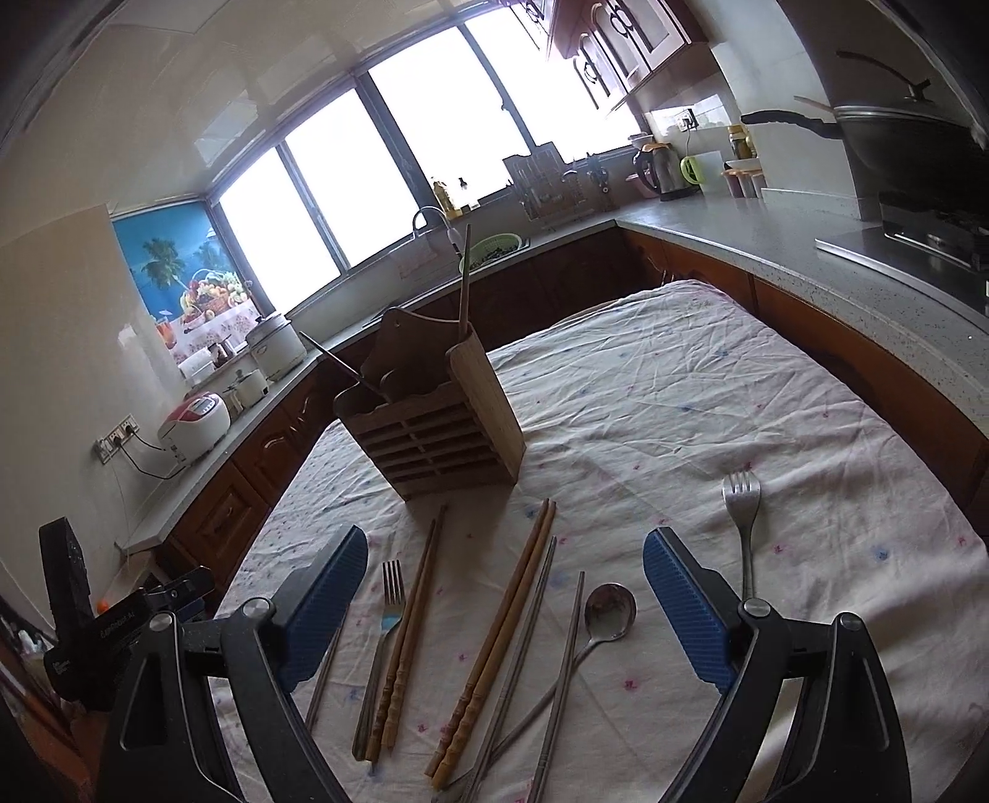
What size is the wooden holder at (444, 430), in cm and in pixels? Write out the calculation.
Real size ≈ 18.4 cm
Opposite edges: (382, 323), (460, 487)
Apparent size = √((460 - 382)² + (487 - 323)²) = 182 px
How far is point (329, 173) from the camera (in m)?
1.759
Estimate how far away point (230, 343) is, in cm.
182.0
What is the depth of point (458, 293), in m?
1.414
